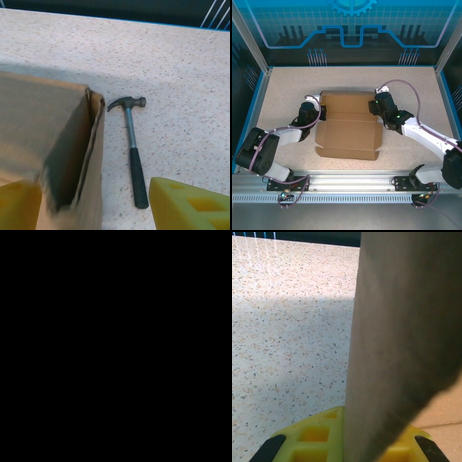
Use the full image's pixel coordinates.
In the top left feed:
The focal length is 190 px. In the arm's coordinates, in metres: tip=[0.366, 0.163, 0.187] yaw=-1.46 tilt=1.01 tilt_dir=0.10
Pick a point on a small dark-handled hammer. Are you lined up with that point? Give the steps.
Small dark-handled hammer: pixel (133, 148)
Where the gripper would land if lowered vertically: (92, 213)
Offset right in the picture ≈ 0.061 m
Offset up in the picture ≈ 0.085 m
Picture right, in the arm's axes = (cos(yaw), sin(yaw)) = (cos(-1.46), sin(-1.46)) = (0.111, -0.994)
Picture up, in the arm's axes = (-sin(yaw), cos(yaw)) = (0.994, 0.111)
Move = offset right × picture right + offset up × picture up = 0.061 × (0.111, -0.994) + 0.085 × (0.994, 0.111) = (0.091, -0.051) m
Target = tip + move = (0.366, 0.163) + (0.091, -0.051) = (0.457, 0.112) m
Distance to move = √(0.091² + (-0.051)²) = 0.104 m
Lined up (within 0.02 m)? 0.104 ≥ 0.02, so no
